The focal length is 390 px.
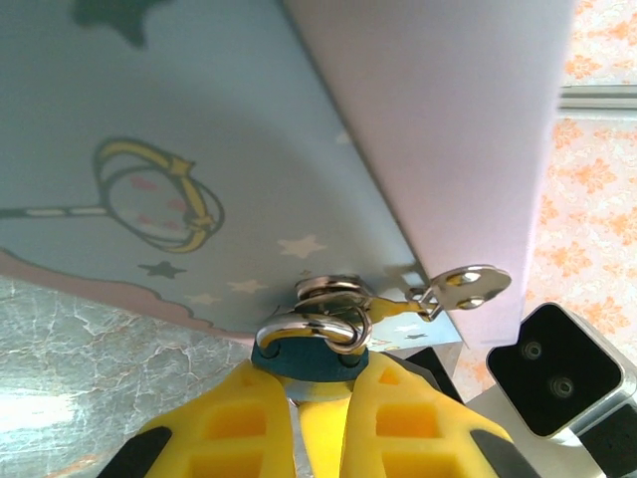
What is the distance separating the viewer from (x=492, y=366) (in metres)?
0.171

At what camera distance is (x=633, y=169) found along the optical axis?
60.2cm

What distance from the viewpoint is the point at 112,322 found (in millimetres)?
152

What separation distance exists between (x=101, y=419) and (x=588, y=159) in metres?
0.752

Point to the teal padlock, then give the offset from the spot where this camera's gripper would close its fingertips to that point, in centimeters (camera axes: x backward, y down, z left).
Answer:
[303,357], offset (0.6, -0.9, 0.4)

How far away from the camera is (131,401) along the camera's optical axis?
0.549 ft

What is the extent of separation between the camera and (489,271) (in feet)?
0.226

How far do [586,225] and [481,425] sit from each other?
688 millimetres

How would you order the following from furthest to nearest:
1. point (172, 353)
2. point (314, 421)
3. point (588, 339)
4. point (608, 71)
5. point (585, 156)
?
point (585, 156)
point (608, 71)
point (172, 353)
point (588, 339)
point (314, 421)

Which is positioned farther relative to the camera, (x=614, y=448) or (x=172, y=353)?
(x=172, y=353)

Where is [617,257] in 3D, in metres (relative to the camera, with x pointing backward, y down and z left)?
(-0.584, 0.026, -0.458)

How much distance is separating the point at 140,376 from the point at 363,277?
13.6cm

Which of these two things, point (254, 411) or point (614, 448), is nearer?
point (254, 411)

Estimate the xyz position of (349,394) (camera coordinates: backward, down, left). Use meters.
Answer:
(-0.075, 0.030, -0.007)

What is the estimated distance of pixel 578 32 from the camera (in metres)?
0.545

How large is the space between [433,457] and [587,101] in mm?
775

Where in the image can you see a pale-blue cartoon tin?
(199, 149)

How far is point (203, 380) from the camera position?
19.7 centimetres

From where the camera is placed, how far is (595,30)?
533mm
